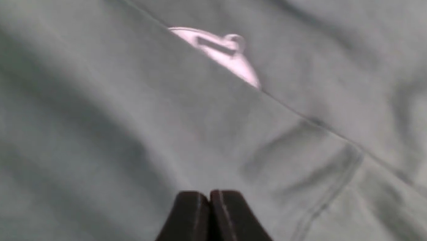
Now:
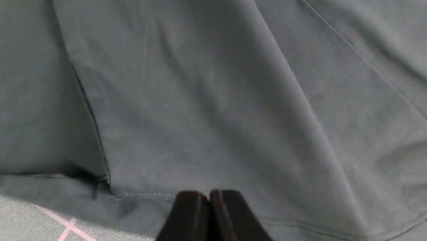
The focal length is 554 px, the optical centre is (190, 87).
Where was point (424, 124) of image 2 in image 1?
[307, 69]
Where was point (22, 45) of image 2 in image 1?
out of view
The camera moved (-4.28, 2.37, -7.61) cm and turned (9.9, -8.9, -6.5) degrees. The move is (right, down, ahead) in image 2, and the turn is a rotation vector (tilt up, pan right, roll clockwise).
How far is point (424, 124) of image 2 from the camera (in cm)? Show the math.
In image 1: (307, 69)
Lens distortion: small
Corrected for the turn = (307, 69) rotated by (-9.9, 8.9, 6.5) degrees = (398, 186)
Disparity in y = 186 − 124 = 62 px
Pixels from centre = 186 − 87 = 99 px
Depth = (focal length × move down − pixels from centre × move ahead) / disparity = (554 × 2.37 − 99 × (-7.61)) / 62 = (1312.98 − (-753.39)) / 62 = 2066.37 / 62 = 33.3 cm
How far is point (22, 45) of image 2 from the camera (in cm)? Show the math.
In image 1: out of view, so can't triangulate
Depth by eye ≈ 33.2 cm
